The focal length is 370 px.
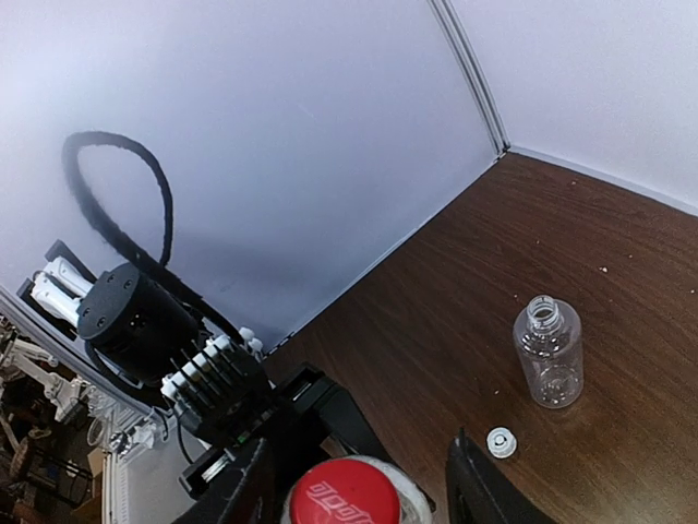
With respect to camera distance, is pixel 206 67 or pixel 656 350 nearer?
pixel 656 350

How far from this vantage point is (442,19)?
62.8 centimetres

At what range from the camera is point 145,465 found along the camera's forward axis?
647mm

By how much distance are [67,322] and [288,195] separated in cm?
42.3

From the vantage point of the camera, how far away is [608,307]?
41.2 centimetres

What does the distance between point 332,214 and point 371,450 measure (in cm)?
57.3

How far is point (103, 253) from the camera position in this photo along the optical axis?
0.536 m

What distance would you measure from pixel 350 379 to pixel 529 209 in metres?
0.429

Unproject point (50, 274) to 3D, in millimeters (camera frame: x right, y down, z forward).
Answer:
(-345, 17, 322)

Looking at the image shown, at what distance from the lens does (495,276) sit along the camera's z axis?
554 millimetres

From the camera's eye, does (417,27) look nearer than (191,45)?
No

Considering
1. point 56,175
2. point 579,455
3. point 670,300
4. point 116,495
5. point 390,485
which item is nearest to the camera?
point 390,485

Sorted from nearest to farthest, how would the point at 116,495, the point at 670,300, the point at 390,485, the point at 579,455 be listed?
the point at 390,485
the point at 579,455
the point at 670,300
the point at 116,495

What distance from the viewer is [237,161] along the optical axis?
0.587m

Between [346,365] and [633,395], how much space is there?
16.94 inches

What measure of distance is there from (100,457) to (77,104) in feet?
5.338

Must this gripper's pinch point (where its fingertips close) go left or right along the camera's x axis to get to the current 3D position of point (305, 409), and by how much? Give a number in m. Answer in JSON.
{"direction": "left", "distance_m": 0.026}

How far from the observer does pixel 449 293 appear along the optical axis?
22.96 inches

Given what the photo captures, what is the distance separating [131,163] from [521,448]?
0.684m

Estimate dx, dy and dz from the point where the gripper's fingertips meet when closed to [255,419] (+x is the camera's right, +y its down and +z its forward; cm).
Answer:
(-4.7, 1.9, 6.3)

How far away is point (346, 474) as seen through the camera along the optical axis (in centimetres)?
8.5

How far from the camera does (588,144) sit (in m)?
0.563

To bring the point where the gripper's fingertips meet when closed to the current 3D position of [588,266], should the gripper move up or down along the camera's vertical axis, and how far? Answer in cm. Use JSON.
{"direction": "up", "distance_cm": 4.4}

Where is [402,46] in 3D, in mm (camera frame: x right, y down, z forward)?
(94, -410, 628)

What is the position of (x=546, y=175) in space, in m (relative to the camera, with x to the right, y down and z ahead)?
(0.375, -0.165, 0.642)

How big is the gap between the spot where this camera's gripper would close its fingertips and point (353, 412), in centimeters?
8.5

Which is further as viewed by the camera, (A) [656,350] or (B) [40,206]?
(B) [40,206]
